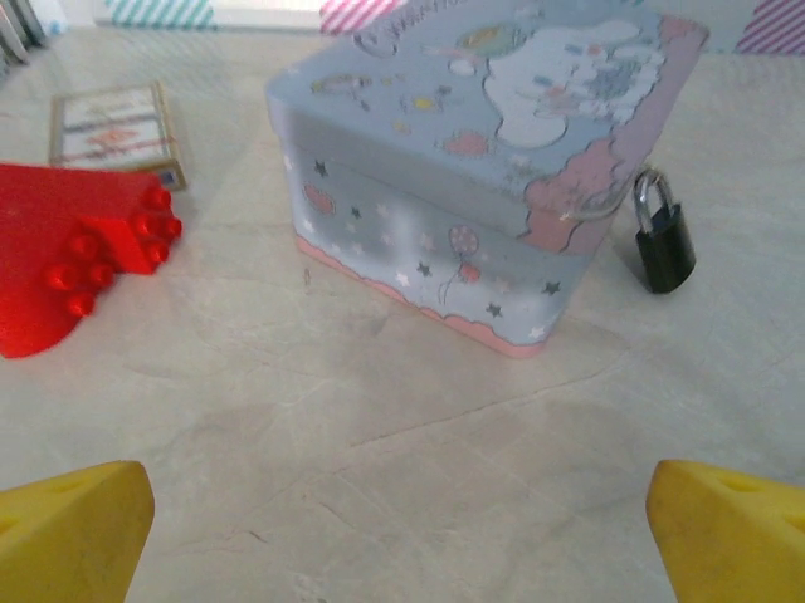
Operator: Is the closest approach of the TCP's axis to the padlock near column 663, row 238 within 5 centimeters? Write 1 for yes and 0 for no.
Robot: 0
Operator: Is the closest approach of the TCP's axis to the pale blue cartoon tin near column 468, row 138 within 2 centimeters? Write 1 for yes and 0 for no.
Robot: 0
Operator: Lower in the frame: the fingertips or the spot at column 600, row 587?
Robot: the spot at column 600, row 587
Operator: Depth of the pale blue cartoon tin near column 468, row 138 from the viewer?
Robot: 15.9 centimeters
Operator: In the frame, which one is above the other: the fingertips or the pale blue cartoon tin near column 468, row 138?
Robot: the pale blue cartoon tin near column 468, row 138
